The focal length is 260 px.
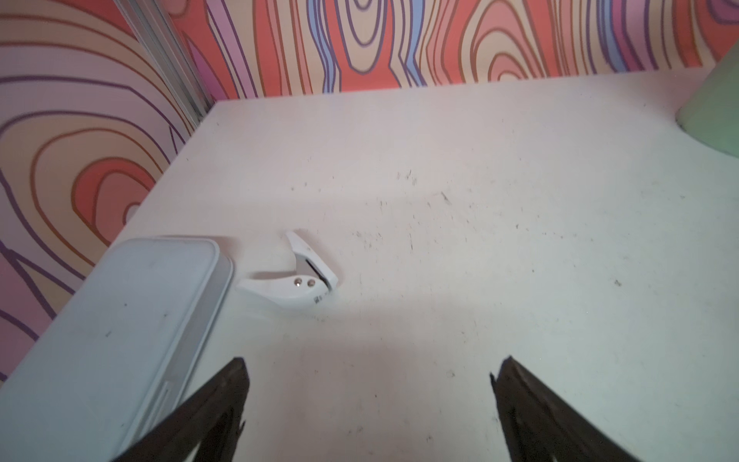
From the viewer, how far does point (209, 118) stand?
0.37m

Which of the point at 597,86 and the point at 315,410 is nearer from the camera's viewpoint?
the point at 315,410

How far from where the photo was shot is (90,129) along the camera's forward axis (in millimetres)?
275

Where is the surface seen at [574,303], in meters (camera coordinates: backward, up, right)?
(-0.171, -0.047, 0.136)

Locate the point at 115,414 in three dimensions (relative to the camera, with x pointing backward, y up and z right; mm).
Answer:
(-129, -87, -127)

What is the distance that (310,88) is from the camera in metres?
0.41

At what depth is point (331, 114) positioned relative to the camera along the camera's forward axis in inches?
13.53

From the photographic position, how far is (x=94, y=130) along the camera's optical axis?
0.910 ft

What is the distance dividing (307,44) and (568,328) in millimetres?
423

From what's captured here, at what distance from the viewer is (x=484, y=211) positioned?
225mm

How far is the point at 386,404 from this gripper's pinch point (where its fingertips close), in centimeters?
6.7

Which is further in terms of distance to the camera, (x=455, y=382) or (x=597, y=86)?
(x=597, y=86)

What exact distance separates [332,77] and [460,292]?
355mm

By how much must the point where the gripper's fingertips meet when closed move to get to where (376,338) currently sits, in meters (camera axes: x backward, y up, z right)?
(-0.073, -0.017, 0.004)

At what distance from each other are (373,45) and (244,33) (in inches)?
7.05

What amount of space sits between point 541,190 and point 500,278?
10.1 cm

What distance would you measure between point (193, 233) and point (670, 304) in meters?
0.36

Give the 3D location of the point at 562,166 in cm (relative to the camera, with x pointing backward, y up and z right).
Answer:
(-25.0, 5.6, 18.6)

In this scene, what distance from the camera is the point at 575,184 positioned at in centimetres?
23.4

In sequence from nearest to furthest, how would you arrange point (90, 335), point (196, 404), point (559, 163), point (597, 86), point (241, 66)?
1. point (196, 404)
2. point (90, 335)
3. point (559, 163)
4. point (597, 86)
5. point (241, 66)

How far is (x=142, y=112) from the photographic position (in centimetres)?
33.1

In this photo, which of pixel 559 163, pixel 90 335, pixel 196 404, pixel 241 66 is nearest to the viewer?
pixel 196 404

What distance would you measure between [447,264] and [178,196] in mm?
275

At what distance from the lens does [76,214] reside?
0.843ft

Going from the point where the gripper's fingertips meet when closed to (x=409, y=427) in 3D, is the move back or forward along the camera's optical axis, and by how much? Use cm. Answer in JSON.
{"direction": "forward", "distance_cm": 4.3}

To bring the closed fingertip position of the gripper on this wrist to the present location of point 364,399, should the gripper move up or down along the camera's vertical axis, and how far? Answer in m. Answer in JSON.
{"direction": "down", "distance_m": 0.042}

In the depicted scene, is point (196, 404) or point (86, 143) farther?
point (86, 143)
